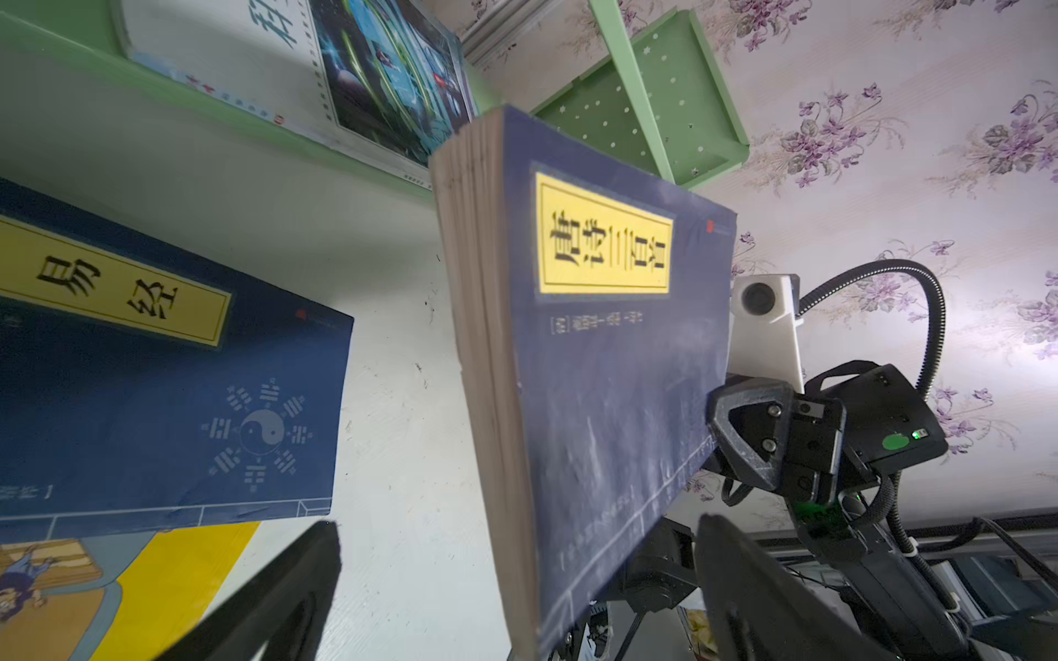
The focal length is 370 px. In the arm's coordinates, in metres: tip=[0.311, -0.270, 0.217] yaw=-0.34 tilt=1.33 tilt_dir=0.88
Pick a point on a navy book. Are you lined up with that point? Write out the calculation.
Navy book: pixel (174, 370)
Where the gripper would land if it went straight down: (518, 541)
Gap right in the picture ≈ -0.056 m
Gap up in the picture ≈ 0.086 m
Picture right, in the arm's axes = (cos(yaw), sin(yaw)) = (cos(-0.34), sin(-0.34)) = (0.943, -0.333)
Picture up, in the arm's axes = (-sin(yaw), cos(yaw)) = (0.333, 0.943)
Move = gap right · picture right + gap up · picture up = -0.056 · (0.943, -0.333) + 0.086 · (0.333, 0.943) = (-0.024, 0.100) m
New position = tip + move = (0.311, -0.270) + (-0.024, 0.100) = (0.287, -0.170) m
Distance to move = √((-0.024)² + 0.100²) = 0.103 m
Lined up (within 0.02 m)? 0.103 ≥ 0.02, so no
